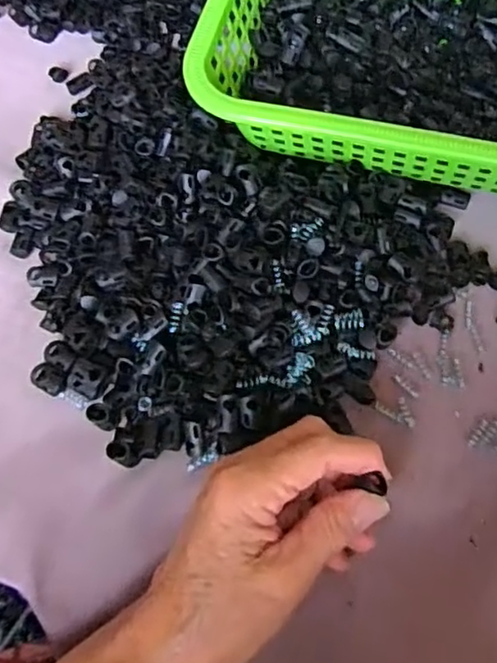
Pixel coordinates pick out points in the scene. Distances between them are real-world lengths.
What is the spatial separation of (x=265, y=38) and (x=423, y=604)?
34.7cm

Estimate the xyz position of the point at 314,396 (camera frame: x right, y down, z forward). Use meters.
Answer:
(0.038, 0.034, 0.339)

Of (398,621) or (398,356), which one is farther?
(398,356)

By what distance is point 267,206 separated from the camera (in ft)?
1.159

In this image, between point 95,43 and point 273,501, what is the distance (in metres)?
0.403

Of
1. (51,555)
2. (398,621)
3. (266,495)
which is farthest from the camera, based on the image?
(51,555)

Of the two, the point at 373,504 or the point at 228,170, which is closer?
the point at 373,504

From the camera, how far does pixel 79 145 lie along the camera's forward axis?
422mm

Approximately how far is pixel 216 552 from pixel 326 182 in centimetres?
21.4

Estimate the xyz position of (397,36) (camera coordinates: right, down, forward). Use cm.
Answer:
(10.8, -21.5, 40.3)

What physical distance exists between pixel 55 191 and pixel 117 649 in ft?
0.887

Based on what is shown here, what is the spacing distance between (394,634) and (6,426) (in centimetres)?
23.6

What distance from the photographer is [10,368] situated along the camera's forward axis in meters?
0.385

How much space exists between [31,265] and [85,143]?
9.2cm

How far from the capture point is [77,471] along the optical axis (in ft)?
1.180

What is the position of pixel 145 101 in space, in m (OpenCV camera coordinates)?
(-0.073, -0.165, 0.422)

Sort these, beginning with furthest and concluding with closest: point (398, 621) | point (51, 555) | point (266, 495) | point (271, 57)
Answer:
point (271, 57)
point (51, 555)
point (398, 621)
point (266, 495)

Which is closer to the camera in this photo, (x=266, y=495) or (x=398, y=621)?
(x=266, y=495)

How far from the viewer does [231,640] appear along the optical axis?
0.880 ft

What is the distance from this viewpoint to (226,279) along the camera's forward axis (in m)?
0.351

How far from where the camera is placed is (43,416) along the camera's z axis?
374 mm

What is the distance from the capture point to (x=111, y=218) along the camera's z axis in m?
0.390

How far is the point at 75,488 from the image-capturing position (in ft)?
1.171
